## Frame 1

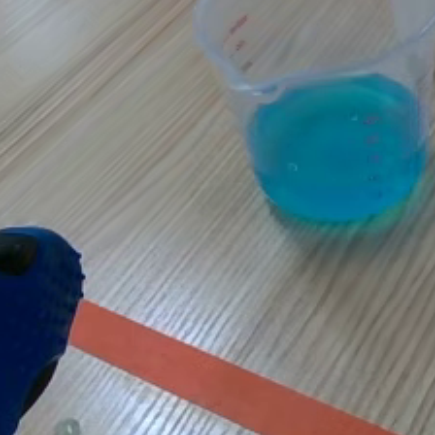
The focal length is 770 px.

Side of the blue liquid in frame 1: right.
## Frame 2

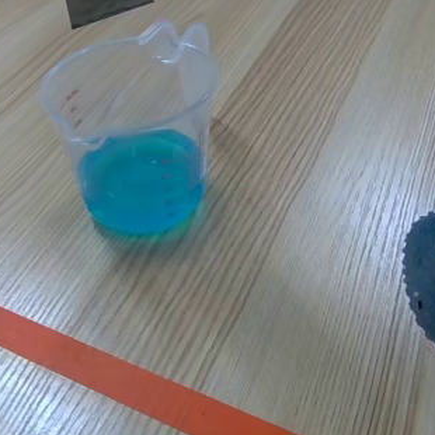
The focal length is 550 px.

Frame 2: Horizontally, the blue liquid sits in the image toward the left.
